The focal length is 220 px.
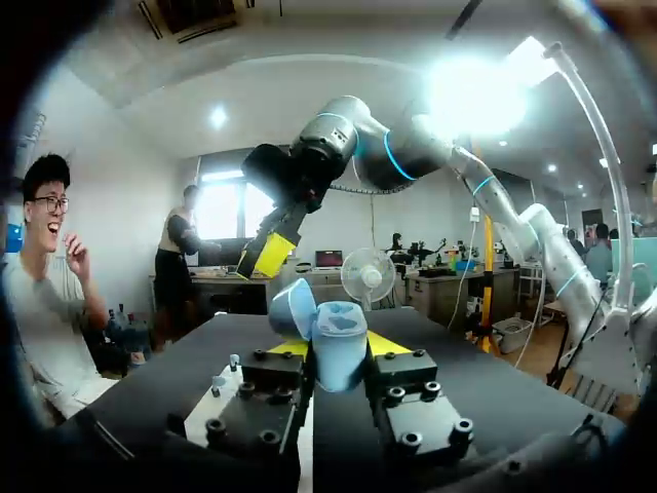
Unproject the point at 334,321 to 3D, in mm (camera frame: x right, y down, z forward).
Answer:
(-2, 38, 111)

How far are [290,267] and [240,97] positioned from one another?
2.063 meters

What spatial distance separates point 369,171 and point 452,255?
155.9 centimetres

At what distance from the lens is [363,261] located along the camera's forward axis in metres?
1.231

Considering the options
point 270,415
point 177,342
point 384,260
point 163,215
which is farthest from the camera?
point 163,215

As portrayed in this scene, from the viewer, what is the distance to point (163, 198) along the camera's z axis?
225.1 cm

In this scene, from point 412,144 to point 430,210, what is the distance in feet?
9.075

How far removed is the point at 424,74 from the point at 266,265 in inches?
88.94

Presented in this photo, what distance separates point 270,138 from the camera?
2.491m

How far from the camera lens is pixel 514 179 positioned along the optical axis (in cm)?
297.9

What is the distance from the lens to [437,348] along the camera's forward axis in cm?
37.6

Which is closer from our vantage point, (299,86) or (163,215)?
(299,86)

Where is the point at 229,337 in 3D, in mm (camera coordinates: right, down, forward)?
(-274, 217, 464)

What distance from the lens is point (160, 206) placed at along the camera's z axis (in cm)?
220.1

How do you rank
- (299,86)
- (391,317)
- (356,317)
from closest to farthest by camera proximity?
(356,317)
(391,317)
(299,86)

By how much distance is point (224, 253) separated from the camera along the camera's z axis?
7.725 ft

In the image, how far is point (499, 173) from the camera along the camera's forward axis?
2967 mm

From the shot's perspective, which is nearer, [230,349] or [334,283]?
[230,349]

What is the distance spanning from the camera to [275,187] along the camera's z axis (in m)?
0.253

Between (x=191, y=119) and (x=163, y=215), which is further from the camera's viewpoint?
(x=163, y=215)

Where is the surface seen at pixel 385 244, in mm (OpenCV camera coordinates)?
(611, -80, 2747)

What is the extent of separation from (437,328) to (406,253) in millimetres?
1297

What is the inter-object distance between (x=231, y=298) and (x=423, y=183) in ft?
9.192
